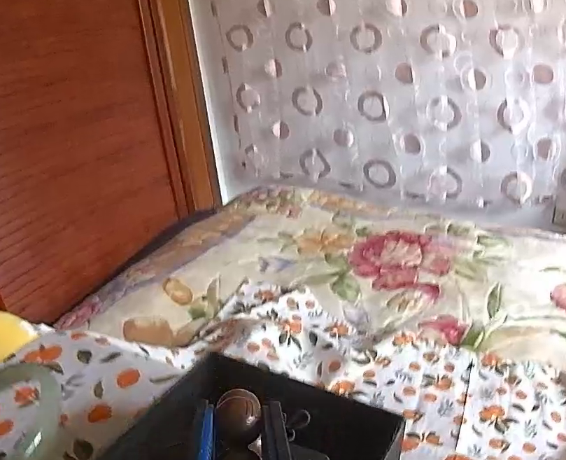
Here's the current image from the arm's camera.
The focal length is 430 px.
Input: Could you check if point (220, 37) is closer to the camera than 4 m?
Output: Yes.
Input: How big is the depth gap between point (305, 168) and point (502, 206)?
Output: 0.38 m.
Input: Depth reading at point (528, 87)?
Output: 1.55 m.
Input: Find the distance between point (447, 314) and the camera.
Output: 0.81 m.
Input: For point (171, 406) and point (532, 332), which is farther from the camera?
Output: Point (532, 332).
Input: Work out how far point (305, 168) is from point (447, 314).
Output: 1.46 m.
